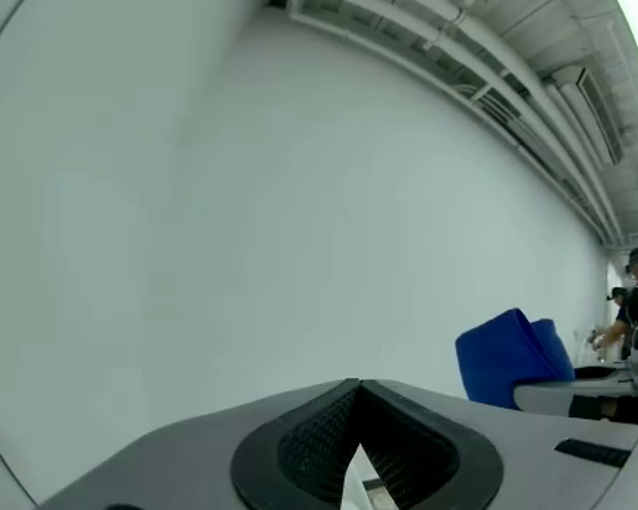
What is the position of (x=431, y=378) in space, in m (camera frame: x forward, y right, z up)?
(1.069, 0.646, -0.728)

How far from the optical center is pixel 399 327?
1036 mm

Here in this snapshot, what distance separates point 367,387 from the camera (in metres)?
0.089

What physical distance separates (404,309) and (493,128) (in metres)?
1.645

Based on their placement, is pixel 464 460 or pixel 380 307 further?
pixel 380 307

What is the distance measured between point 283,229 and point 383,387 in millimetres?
877

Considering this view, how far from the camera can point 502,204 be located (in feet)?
4.366

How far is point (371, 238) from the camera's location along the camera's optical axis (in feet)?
3.384

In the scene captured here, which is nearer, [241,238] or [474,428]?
[474,428]

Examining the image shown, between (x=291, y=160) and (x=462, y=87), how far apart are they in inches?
54.05

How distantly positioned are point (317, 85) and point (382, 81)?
43.0 centimetres

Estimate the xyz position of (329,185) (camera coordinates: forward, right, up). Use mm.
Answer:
(996, 42, 319)

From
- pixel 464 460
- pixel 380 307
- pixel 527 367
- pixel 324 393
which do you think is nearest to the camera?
pixel 464 460

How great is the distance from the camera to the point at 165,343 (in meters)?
0.766

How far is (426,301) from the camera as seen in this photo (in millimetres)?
1088

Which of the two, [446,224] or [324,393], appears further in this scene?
[446,224]

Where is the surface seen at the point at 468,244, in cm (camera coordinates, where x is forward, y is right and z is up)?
(120.4, 93.4, 8.4)

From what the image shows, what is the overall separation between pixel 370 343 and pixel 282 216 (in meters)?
0.712

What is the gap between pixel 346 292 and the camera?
97.9cm

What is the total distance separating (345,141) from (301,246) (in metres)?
0.570

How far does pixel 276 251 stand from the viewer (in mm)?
916

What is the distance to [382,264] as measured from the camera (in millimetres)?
1036

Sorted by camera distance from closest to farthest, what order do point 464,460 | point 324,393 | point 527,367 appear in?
point 464,460, point 324,393, point 527,367
